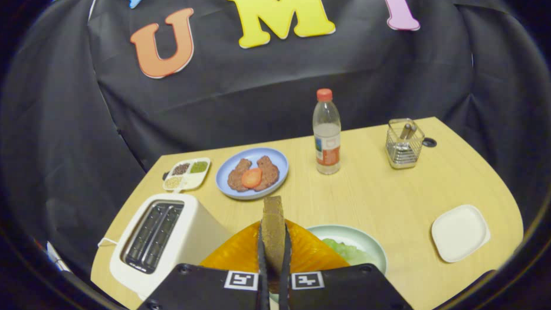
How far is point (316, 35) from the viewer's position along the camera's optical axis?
0.54 metres

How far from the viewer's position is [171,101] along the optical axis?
27.19 inches

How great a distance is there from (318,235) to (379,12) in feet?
2.79

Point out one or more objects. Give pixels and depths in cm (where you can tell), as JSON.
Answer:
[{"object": "pale green tray", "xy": [366, 241], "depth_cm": 26.8}, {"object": "white toaster", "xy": [163, 244], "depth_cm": 18.9}, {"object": "wire holder", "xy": [404, 143]}, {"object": "orange plate", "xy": [307, 253], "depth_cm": 9.5}, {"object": "small white square dish", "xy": [459, 232]}, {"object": "blue plate", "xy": [225, 182], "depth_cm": 51.9}]

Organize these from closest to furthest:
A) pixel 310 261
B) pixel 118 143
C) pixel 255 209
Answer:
pixel 310 261 → pixel 255 209 → pixel 118 143

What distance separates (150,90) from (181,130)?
25.5cm

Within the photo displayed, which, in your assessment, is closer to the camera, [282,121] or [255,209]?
[255,209]

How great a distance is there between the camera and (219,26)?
0.53 metres

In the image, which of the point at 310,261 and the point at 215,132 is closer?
the point at 310,261

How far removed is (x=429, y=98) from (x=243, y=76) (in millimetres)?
843

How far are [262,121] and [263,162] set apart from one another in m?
0.27

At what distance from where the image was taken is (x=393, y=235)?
27.7 centimetres

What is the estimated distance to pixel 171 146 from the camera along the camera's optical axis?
81.1 centimetres

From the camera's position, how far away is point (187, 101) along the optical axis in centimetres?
70.0

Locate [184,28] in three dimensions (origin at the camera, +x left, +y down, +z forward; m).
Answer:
(0.362, -0.552, 0.513)

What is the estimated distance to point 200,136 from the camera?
0.79 metres

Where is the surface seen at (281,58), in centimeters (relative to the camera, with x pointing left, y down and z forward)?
(-2.0, -40.1, 60.6)

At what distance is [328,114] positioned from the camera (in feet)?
1.25
